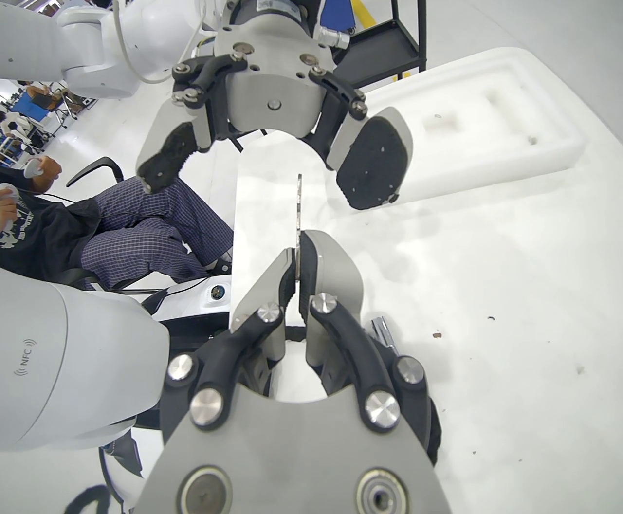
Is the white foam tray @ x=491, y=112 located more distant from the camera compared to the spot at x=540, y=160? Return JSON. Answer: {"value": true}
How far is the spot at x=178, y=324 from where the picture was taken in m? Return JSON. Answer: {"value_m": 0.739}
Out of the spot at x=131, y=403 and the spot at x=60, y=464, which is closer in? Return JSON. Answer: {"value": "spot at x=131, y=403"}
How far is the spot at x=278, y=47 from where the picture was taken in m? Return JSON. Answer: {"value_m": 0.133}
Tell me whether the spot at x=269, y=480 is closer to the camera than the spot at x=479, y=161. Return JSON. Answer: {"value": true}
